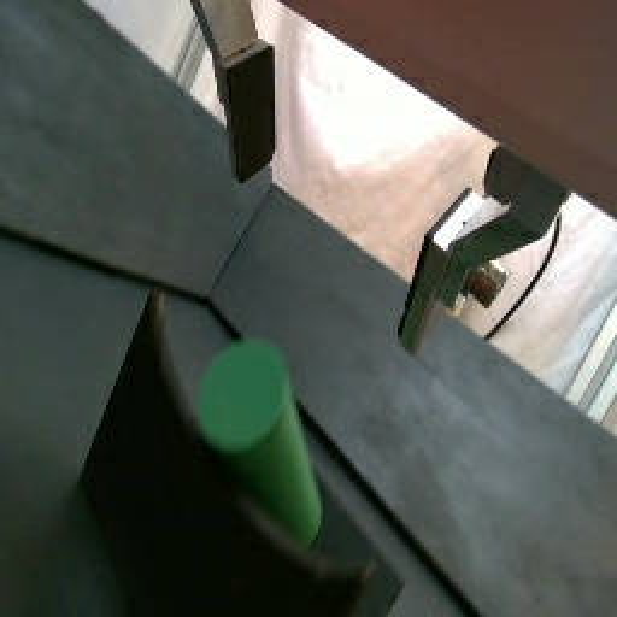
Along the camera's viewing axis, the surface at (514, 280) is 51 centimetres out.
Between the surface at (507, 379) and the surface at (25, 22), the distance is 52 centimetres.
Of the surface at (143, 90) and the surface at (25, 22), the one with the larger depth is the surface at (143, 90).
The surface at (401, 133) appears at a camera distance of 60 centimetres.
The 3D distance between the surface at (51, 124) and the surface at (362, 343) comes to 34 centimetres.
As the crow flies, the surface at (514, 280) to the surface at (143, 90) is 50 centimetres.
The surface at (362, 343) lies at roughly 42 centimetres from the camera.
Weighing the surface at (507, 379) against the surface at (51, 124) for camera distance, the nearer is the surface at (51, 124).
